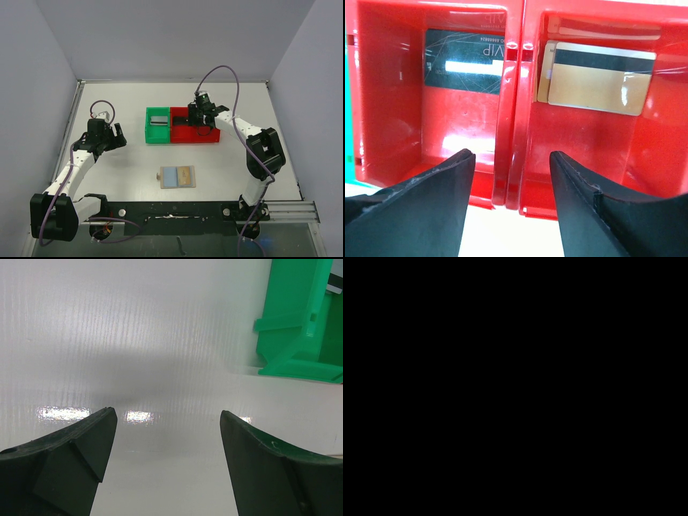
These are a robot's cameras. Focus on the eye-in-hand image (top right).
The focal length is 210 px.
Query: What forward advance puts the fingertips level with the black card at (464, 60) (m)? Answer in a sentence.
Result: Ignoring sideways offset, the black card at (464, 60) is ahead of the fingertips along the tool axis by 0.101 metres.
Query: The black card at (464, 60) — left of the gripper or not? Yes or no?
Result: Yes.
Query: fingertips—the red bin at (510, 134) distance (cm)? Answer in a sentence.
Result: Measured from the fingertips, the red bin at (510, 134) is 1.7 centimetres away.
